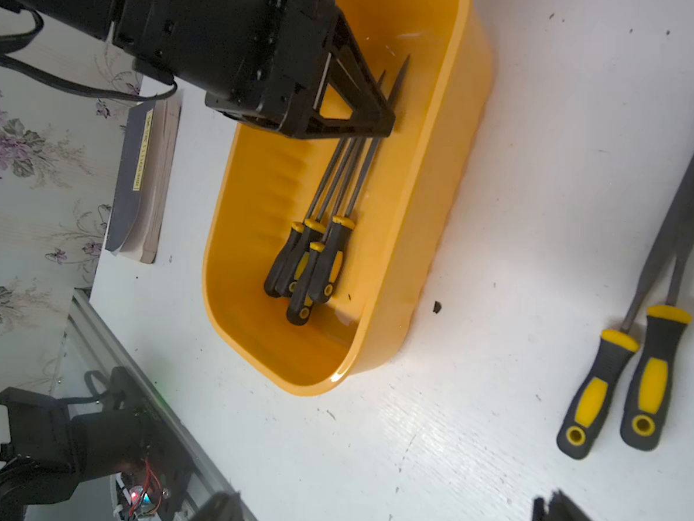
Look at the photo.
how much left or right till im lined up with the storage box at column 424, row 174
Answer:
Right by 2.1 centimetres
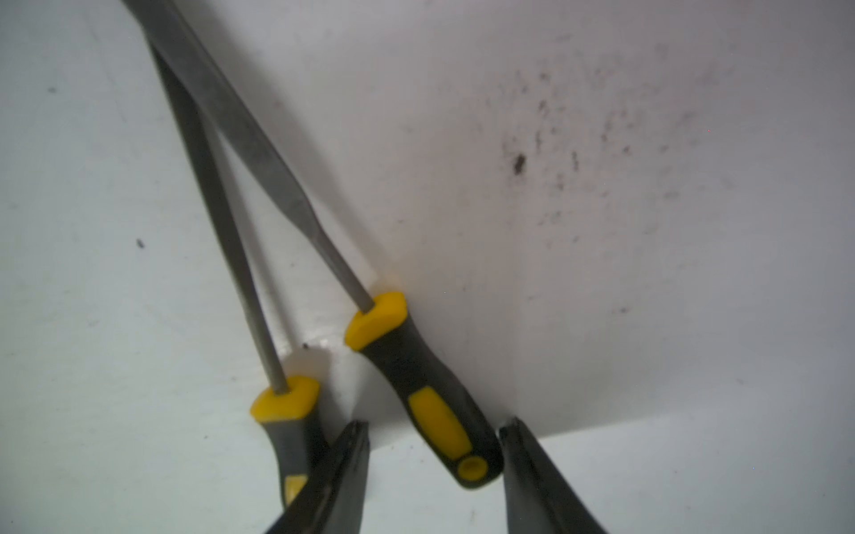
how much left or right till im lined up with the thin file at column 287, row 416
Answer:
Left by 3.8 centimetres
